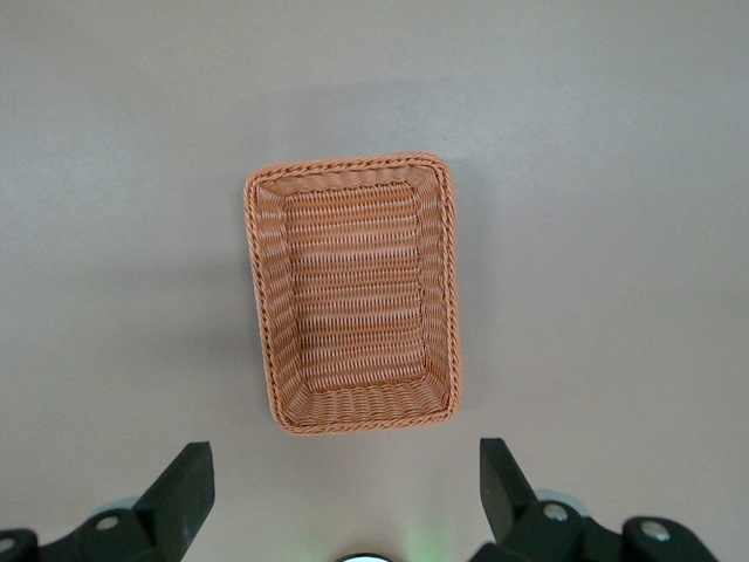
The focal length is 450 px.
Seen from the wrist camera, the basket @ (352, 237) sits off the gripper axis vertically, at 6.9cm up.
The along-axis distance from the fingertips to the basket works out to 43.7cm.
